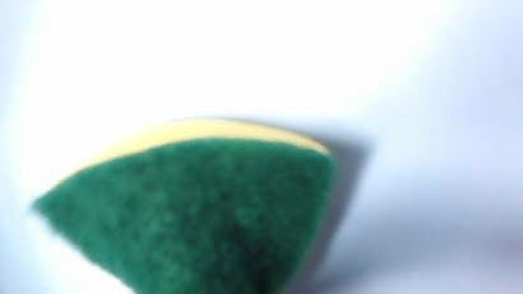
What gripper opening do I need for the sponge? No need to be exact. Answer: ~2 inches
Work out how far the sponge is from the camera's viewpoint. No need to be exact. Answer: ~5 inches
